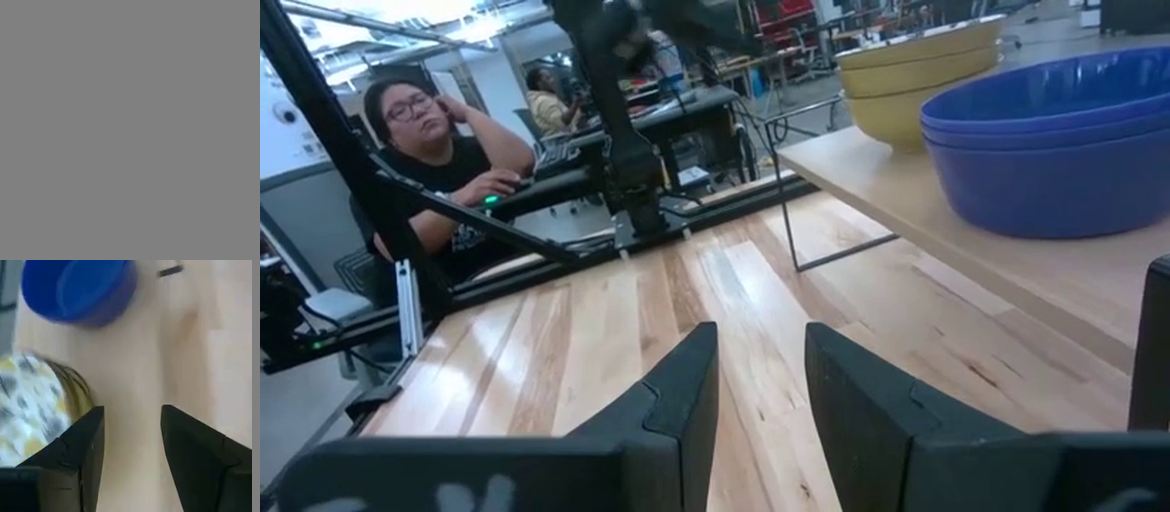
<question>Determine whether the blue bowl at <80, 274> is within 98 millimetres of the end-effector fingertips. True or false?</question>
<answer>False</answer>
